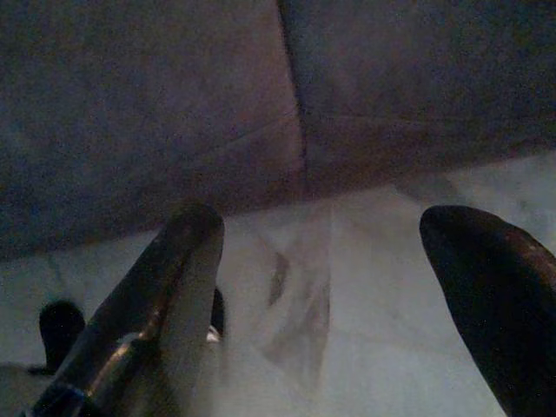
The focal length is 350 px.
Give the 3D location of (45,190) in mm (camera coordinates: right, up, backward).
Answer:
(-170, 11, -257)

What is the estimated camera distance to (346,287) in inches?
25.11

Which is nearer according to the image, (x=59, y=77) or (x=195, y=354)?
(x=195, y=354)

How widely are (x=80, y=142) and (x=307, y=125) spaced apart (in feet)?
0.540

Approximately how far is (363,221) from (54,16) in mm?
525

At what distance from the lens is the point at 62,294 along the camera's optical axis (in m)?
0.585

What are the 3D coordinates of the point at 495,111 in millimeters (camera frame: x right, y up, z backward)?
(172, 73, -271)

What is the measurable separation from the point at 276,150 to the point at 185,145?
7.2cm

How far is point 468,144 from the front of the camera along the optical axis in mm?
297

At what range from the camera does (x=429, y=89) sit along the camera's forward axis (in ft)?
0.840

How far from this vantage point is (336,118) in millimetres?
269

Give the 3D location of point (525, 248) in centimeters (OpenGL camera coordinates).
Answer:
(4.9, -0.9, -6.8)

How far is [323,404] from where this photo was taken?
0.614 meters

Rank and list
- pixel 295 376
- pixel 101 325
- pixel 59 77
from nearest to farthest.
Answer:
pixel 101 325 → pixel 59 77 → pixel 295 376

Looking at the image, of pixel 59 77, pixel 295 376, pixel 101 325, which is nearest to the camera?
pixel 101 325

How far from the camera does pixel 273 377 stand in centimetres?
62.1

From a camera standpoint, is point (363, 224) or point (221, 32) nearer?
point (221, 32)

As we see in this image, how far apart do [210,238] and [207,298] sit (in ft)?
0.050

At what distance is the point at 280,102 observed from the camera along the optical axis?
265 millimetres

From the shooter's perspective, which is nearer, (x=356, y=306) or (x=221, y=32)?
(x=221, y=32)

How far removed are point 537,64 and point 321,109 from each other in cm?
16.0

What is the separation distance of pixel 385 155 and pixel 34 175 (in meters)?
0.271

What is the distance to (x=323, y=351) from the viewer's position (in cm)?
62.7
